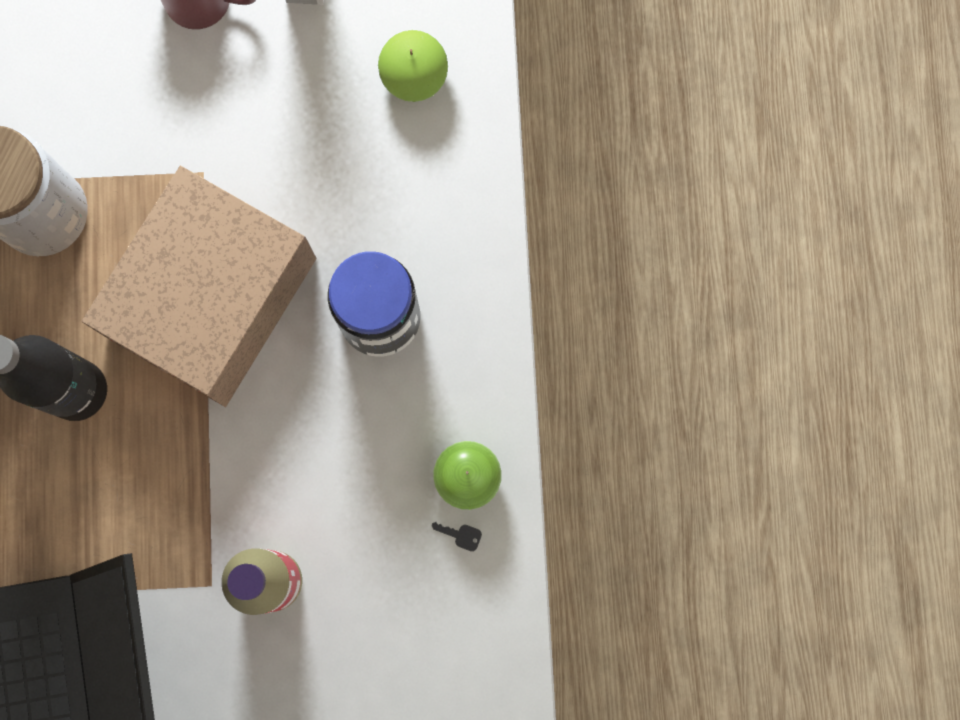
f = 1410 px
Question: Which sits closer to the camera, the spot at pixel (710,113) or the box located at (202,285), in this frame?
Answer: The nearer one is the box located at (202,285).

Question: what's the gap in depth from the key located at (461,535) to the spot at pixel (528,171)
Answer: It's 1.0 m farther away.

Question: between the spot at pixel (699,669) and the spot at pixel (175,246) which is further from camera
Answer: The spot at pixel (699,669), by depth.

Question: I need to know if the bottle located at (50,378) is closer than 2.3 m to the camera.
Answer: Yes.

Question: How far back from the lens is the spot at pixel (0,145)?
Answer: Estimated at 1.2 m.

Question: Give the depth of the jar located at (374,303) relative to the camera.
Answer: Approximately 1.2 m.

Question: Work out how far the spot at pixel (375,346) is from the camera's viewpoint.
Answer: Approximately 1.3 m.

